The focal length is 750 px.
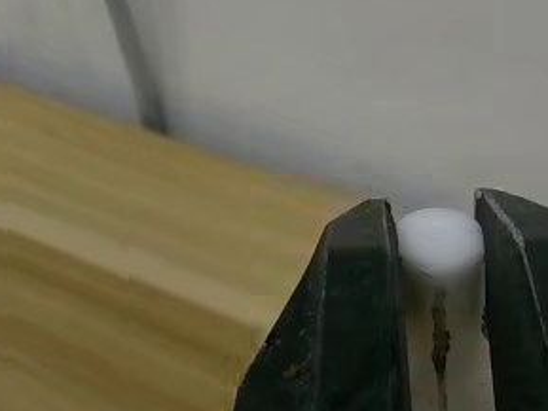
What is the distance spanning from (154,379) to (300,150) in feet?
0.304

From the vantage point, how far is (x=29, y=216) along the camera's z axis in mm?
225

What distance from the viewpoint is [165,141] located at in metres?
0.246

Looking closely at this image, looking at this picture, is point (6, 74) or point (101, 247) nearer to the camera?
point (101, 247)

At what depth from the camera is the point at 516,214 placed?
87 millimetres

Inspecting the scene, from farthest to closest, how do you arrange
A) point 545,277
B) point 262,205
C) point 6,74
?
point 6,74
point 262,205
point 545,277

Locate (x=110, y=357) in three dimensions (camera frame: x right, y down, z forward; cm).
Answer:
(-3.9, 3.7, 19.2)

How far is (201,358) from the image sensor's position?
0.190 m

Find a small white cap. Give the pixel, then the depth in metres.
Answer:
(442, 260), 0.090 metres

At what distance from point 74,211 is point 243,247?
5.2cm

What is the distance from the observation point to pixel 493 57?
18.5 centimetres

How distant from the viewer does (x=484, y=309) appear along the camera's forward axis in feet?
0.302

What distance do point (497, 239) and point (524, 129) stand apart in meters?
0.119

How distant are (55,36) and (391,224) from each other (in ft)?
0.703

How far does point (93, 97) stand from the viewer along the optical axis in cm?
28.5

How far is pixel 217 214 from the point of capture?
22.3 centimetres

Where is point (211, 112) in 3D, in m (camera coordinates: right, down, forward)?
(-0.021, -0.032, 0.258)

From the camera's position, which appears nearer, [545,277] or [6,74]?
[545,277]
